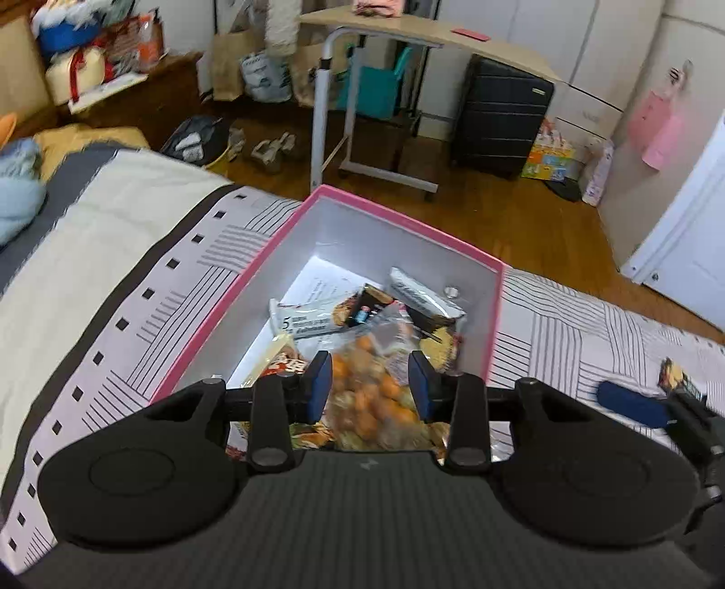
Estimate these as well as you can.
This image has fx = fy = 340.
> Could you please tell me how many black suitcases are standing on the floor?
One black suitcase.
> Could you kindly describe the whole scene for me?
A black two-fingered gripper is in front of an open, pink-rimmed box of packaged items, which sits on a bed with a black-and-white patterned cover. Behind it are a wood-topped table on a metal frame, a black suitcase and several bags on a wooden floor. White cabinets and a white door are at the right, with pink items hanging on the wall.
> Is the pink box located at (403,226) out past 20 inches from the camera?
No
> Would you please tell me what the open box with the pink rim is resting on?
The open box with the pink rim is resting on a bed with a black-and-white patterned cover.
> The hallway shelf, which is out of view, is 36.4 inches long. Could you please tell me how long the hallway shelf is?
36.4 inches.
